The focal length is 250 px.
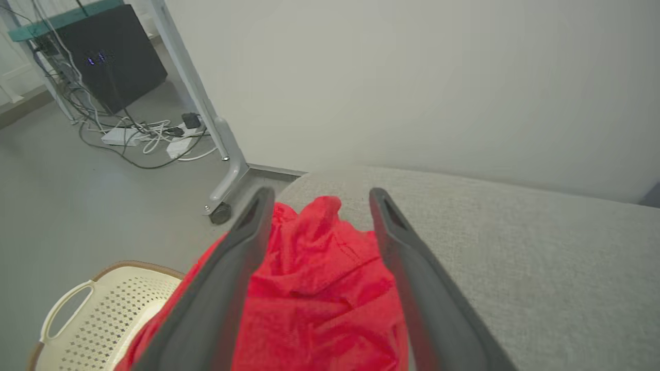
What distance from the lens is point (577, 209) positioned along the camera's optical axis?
239 mm

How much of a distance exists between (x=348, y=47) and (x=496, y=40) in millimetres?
234

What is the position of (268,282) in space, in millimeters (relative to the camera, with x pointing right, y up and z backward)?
(-40, -71, -169)

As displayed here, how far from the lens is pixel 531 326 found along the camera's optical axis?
16.7 cm

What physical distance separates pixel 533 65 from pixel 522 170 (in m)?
0.206

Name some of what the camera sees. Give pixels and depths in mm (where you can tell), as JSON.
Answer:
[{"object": "wheeled desk leg", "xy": [235, 160], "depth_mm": 846}, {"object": "garment", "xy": [319, 288], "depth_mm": 168}, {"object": "cream perforated laundry basket", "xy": [87, 320]}, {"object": "power strip", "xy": [122, 137], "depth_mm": 1271}]

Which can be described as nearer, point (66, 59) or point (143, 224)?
point (143, 224)

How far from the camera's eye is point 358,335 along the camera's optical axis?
0.488 ft

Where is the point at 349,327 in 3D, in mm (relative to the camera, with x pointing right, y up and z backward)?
(13, -90, -149)

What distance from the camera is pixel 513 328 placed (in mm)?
168

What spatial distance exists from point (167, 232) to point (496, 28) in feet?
3.081

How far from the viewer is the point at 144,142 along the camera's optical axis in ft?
4.020

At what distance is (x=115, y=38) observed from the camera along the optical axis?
1.442 metres

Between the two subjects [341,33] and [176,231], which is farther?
[176,231]

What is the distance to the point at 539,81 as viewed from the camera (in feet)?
1.224

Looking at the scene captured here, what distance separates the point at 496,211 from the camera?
0.249 meters

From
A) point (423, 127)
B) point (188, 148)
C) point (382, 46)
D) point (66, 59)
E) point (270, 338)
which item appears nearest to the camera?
point (270, 338)

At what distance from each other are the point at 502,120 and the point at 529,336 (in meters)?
0.383
